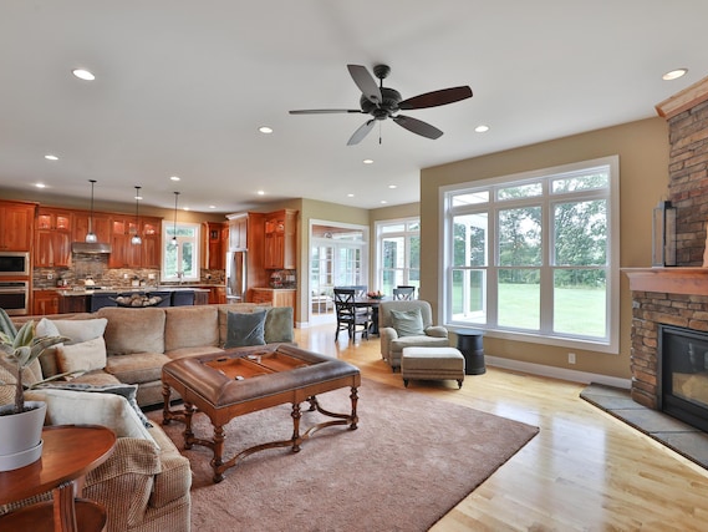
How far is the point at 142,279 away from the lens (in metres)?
9.64

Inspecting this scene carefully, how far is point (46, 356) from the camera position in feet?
9.88

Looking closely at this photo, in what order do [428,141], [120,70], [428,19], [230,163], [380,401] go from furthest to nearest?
[230,163] > [428,141] > [380,401] > [120,70] > [428,19]

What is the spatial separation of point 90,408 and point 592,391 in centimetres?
444

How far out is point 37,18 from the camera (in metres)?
2.42

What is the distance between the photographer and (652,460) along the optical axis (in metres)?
2.57

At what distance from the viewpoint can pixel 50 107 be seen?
3760mm

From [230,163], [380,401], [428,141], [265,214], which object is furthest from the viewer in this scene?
[265,214]

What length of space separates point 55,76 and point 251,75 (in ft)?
5.50

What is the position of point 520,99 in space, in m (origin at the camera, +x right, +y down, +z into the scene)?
(1.60, -1.60, 3.45)

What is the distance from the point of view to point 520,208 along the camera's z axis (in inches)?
196

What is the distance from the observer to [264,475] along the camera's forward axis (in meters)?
2.44

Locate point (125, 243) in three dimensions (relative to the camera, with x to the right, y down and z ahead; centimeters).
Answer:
(-571, -56, 922)

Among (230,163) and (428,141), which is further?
(230,163)

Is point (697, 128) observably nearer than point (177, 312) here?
Yes

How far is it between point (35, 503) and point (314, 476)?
1.47m

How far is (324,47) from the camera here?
8.76 ft

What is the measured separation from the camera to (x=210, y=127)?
14.0 ft

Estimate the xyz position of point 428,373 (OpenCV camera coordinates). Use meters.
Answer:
(0.86, 1.23, 4.14)

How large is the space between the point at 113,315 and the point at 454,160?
4822 mm

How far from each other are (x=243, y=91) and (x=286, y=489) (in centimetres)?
325

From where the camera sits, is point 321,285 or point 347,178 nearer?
point 347,178

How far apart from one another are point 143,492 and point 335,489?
1127mm
